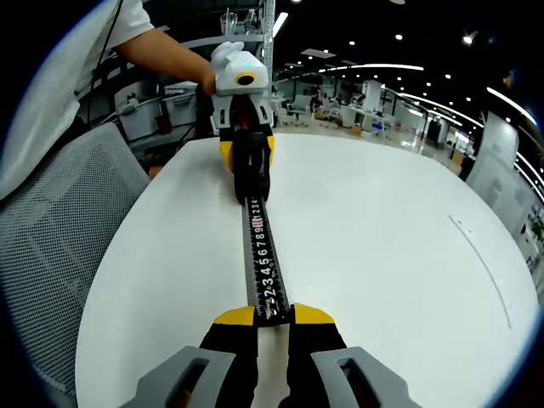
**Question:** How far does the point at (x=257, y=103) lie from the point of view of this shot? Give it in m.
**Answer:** 0.250 metres.

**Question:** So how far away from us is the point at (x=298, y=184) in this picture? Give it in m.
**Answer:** 0.289 metres.

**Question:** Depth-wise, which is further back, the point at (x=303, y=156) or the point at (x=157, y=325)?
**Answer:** The point at (x=303, y=156).

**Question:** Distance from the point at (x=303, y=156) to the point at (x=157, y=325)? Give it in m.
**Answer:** 0.399 metres.

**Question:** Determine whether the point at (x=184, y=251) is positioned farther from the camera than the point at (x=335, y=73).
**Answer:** No.

